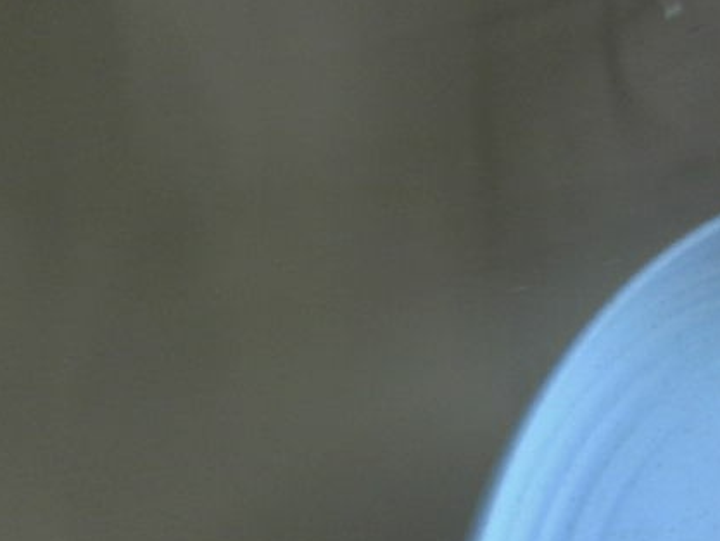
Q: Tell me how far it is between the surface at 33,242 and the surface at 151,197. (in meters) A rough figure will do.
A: 0.03 m
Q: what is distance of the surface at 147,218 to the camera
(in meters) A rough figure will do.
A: 0.23 m
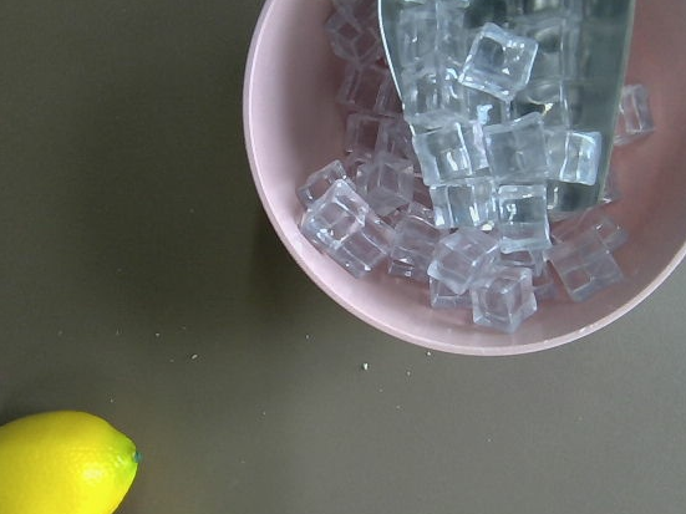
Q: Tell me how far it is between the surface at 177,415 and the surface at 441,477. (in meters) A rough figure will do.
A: 0.16 m
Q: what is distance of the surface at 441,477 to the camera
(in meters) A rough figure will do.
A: 0.34 m
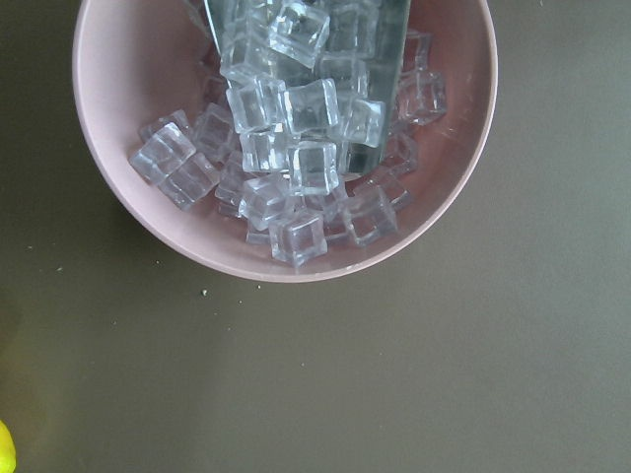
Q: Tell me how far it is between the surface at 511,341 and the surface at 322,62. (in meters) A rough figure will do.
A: 0.23 m
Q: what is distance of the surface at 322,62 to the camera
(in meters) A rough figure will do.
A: 0.22 m
